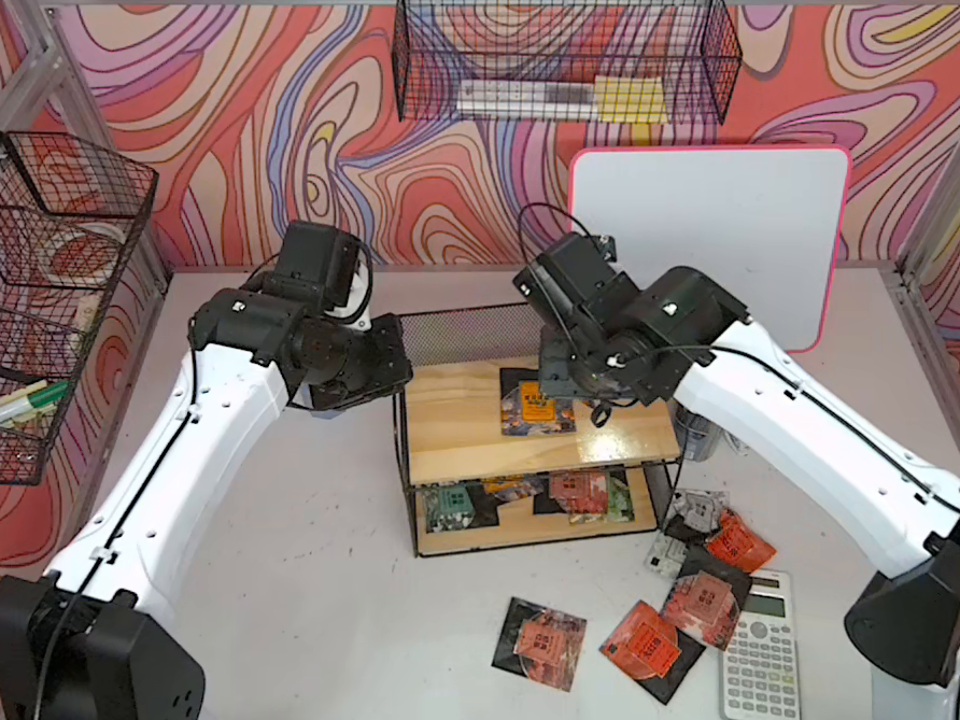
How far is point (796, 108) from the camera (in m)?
1.064
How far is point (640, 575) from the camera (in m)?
0.915
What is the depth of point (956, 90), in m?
1.036
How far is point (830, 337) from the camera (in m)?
1.067
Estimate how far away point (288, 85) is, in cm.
103.2
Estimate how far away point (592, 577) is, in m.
0.917
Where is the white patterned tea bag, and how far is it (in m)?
(700, 509), 0.939 m
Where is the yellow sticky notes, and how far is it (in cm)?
(617, 92), 92.4 cm
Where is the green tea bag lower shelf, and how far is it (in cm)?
(446, 509), 94.5 cm
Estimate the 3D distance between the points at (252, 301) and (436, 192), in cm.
62.9
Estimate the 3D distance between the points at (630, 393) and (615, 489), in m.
0.300
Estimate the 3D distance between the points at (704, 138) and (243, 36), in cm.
62.1
